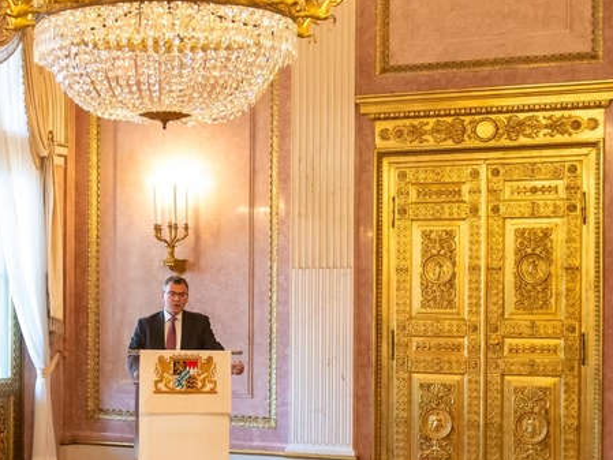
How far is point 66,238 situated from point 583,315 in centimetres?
374

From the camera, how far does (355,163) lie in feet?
29.3

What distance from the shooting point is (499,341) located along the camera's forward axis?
864 centimetres

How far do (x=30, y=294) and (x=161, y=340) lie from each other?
1.45 meters

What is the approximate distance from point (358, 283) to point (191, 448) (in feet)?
7.36

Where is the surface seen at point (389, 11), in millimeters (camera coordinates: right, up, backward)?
(545, 1469, -8976)

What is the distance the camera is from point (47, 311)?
9203mm

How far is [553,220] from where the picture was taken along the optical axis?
8.60 m

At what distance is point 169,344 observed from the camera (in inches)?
310

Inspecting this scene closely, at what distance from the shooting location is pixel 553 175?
8615mm

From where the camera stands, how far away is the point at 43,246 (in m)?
9.22

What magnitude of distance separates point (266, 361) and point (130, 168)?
180 centimetres

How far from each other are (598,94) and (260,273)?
2536 mm

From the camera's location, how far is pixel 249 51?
16.9ft

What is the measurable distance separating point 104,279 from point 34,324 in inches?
30.8

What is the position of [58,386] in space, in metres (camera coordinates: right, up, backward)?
(-1.86, -1.18, -9.52)

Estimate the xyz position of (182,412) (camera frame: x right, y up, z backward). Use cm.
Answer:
(-68, -101, -706)

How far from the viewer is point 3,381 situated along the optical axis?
9113 millimetres
